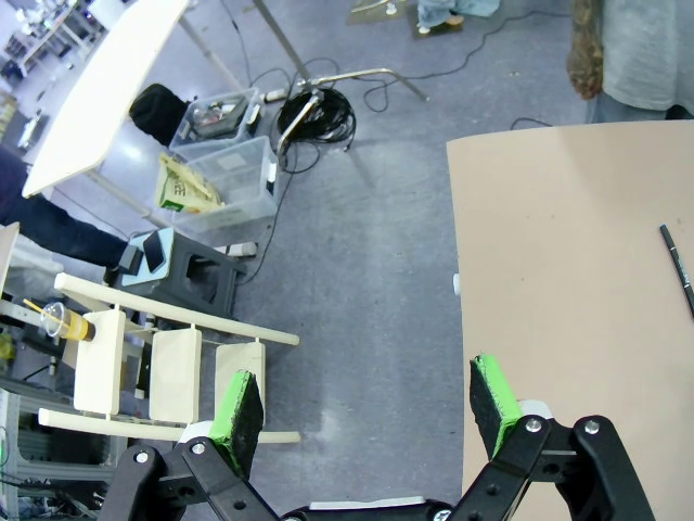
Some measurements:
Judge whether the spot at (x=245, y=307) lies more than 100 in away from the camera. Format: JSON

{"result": false}

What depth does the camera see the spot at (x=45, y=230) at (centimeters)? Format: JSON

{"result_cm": 135.3}

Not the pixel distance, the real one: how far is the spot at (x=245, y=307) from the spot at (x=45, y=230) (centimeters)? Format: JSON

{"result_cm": 98.6}

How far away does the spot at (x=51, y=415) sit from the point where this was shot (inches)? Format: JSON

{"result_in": 29.5}

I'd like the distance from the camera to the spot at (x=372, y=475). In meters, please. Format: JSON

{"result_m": 1.220}

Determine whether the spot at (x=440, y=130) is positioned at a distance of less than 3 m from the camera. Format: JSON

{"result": true}

